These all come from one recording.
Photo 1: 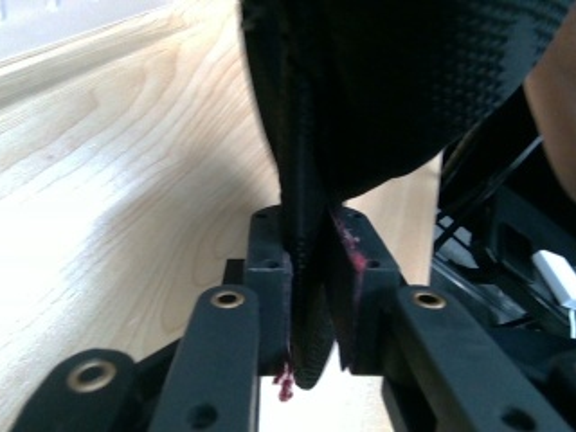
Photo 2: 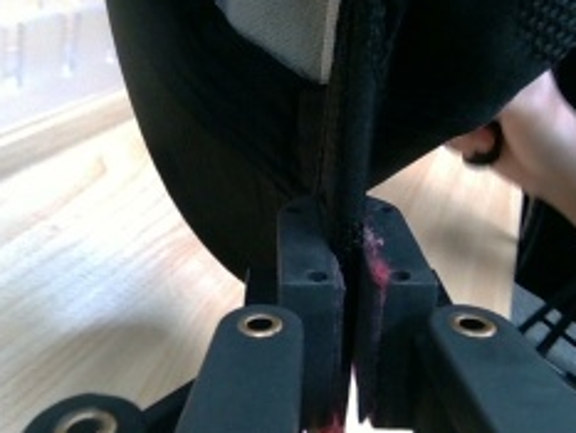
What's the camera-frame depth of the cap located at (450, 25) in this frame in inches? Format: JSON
{"value_in": 3.1}
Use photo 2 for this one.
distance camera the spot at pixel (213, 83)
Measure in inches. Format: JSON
{"value_in": 4.7}
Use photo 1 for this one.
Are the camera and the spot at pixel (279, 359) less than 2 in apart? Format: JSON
{"value": false}
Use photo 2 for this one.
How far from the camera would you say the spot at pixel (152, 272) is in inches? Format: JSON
{"value_in": 10.5}
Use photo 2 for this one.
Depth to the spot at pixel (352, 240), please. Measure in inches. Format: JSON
{"value_in": 3.6}
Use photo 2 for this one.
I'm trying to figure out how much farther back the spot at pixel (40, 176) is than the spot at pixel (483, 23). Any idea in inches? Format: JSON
{"value_in": 8.1}
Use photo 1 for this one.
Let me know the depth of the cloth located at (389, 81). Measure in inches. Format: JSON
{"value_in": 2.9}
